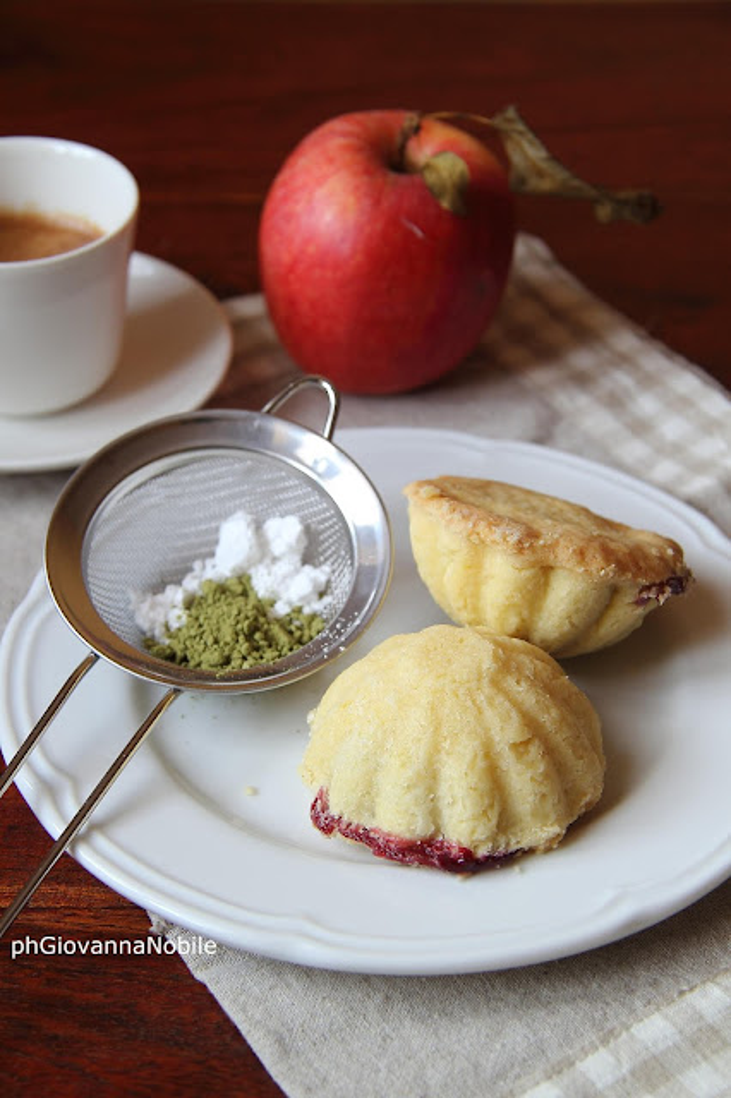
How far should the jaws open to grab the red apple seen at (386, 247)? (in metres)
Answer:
0.077
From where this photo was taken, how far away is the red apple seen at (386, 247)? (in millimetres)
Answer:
494
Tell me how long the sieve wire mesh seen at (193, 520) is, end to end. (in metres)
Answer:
0.064
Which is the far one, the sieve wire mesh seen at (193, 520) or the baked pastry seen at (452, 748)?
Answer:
sieve wire mesh
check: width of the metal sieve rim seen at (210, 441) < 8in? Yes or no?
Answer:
yes
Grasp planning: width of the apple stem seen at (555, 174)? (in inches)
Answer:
0.3
